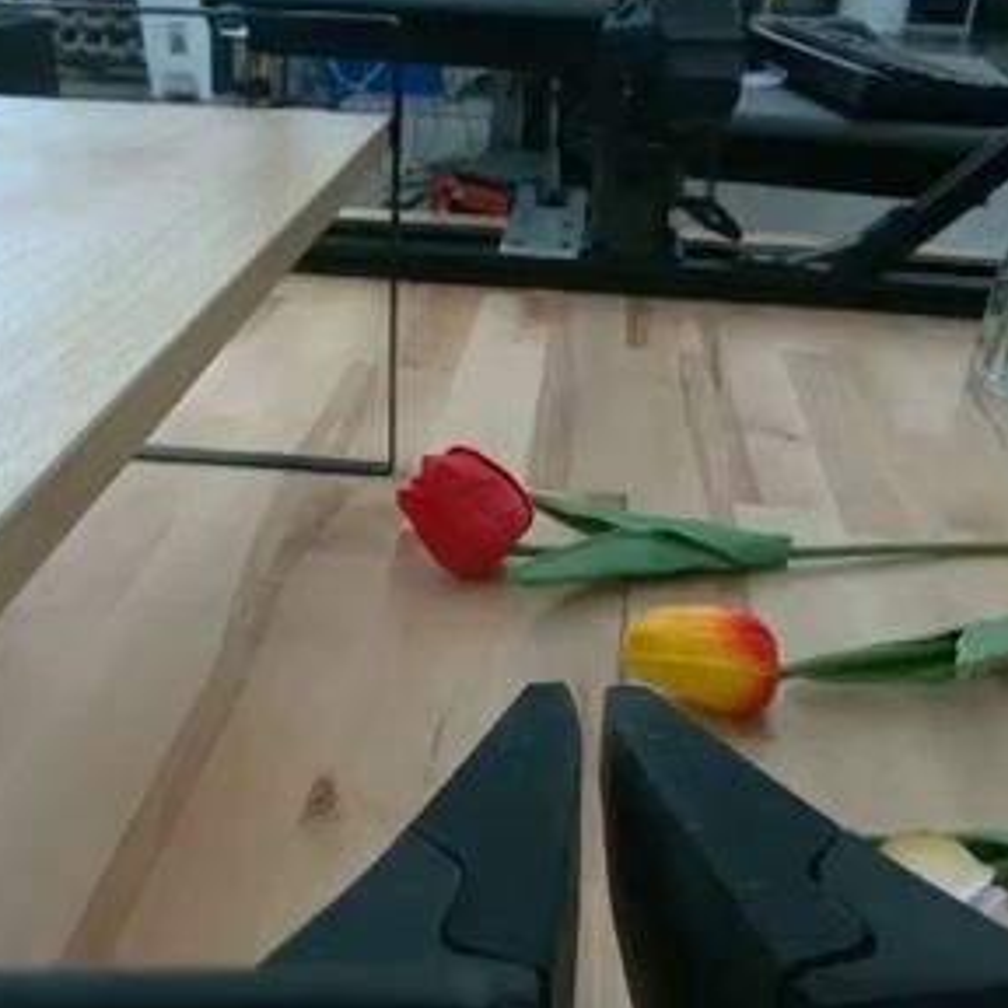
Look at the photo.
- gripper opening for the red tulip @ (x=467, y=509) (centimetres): 4.3
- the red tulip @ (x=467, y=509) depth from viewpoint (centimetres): 40.4
